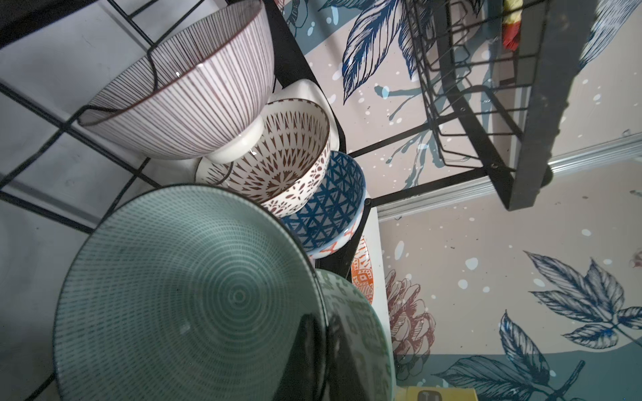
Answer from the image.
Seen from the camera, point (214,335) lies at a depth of 0.127 m.
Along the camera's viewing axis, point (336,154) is 0.241 m out.
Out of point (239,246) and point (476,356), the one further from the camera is point (476,356).
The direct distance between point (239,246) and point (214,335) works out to 0.050 m.
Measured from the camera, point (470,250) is 0.650 m away.
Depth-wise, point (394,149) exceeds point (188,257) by 0.555 m.
